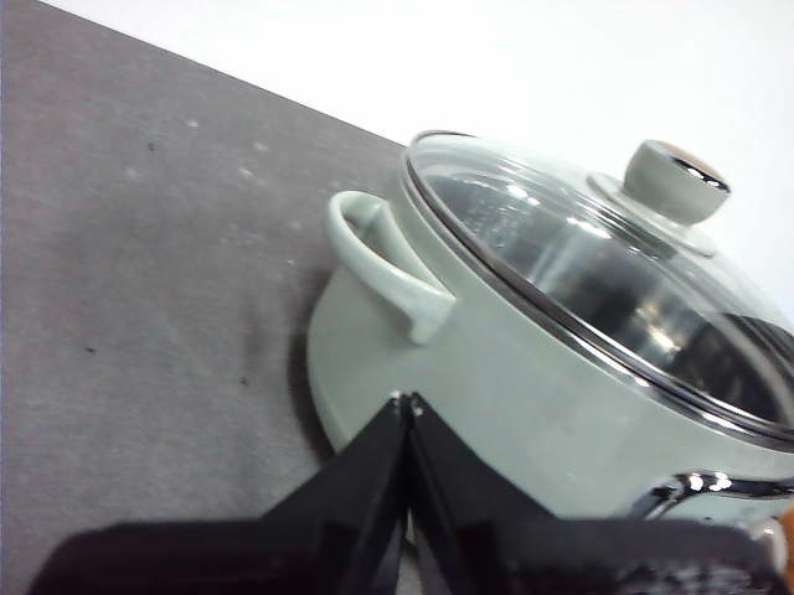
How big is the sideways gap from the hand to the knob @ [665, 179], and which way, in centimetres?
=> right: 11.5 cm
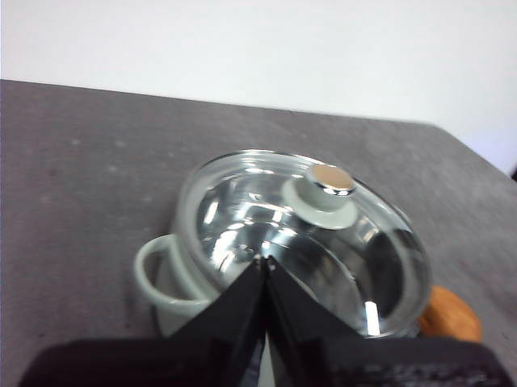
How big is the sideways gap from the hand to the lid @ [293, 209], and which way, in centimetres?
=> right: 2.4 cm
